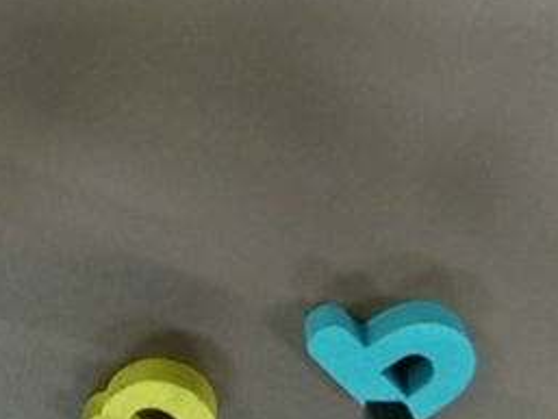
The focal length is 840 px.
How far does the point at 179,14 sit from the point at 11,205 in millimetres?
50

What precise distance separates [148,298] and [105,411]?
0.026 meters

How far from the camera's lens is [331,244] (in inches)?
6.68

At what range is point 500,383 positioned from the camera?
18.9cm

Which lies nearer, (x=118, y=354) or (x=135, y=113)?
(x=135, y=113)

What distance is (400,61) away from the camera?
15.4 cm

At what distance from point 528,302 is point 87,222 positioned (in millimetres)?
90

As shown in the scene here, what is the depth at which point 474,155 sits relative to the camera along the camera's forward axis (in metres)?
0.164

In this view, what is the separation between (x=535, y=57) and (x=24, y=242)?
0.335ft

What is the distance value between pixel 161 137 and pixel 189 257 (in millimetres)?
26

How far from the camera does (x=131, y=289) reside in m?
0.171

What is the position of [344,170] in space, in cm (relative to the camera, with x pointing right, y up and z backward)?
(1.2, 0.8, -16.3)

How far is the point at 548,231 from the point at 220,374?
0.236ft

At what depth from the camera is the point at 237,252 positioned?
0.169 metres

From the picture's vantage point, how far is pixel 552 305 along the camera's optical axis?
0.593 feet

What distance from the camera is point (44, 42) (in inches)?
5.72

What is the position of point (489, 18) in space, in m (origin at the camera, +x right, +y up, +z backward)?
(0.037, 0.034, -0.152)

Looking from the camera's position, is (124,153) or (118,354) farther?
(118,354)

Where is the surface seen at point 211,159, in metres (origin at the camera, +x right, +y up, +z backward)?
(-0.013, 0.010, -0.159)

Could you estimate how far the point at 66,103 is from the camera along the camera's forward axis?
5.94 inches
